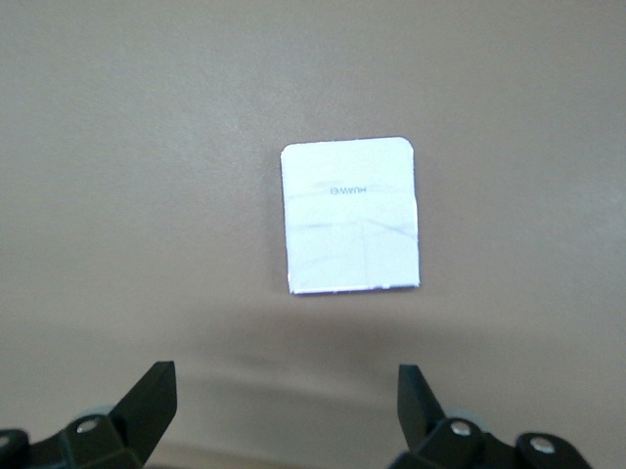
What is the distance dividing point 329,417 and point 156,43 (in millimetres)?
251

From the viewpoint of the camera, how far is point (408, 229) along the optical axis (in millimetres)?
202

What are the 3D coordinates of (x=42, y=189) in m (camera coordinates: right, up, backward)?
(-0.166, 0.029, -0.228)

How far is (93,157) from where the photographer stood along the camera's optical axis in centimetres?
22.8

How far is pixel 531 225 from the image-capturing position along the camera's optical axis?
0.754ft

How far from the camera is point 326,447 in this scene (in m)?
0.229

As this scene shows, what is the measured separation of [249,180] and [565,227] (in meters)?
0.195

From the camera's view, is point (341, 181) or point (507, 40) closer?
point (341, 181)

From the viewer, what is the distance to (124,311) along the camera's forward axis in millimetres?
228

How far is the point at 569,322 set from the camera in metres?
0.230

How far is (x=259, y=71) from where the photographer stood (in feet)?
0.750

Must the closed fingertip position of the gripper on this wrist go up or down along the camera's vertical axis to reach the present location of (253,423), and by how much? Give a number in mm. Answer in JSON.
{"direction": "down", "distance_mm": 54}

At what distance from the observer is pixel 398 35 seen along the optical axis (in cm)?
22.9

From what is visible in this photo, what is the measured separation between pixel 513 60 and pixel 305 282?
186 millimetres

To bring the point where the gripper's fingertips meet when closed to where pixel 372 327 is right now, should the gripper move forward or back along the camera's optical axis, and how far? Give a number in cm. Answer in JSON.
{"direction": "forward", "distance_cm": 6.5}

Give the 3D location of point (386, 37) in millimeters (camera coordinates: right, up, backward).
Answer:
(43, 121, -229)

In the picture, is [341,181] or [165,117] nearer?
[341,181]

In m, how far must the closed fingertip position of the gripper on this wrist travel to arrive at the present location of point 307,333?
0.065

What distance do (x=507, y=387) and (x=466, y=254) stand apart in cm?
8.6

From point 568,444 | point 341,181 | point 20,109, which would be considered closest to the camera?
point 568,444

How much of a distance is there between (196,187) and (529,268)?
0.209m

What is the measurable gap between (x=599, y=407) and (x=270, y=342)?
20.5 centimetres

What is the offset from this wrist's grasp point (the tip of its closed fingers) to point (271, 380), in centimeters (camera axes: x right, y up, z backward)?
(-1.6, -2.8, -6.5)

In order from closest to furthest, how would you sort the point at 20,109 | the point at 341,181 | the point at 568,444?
the point at 568,444 < the point at 341,181 < the point at 20,109

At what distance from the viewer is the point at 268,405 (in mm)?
228

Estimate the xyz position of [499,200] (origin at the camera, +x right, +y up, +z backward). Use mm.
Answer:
(112, 21, -230)
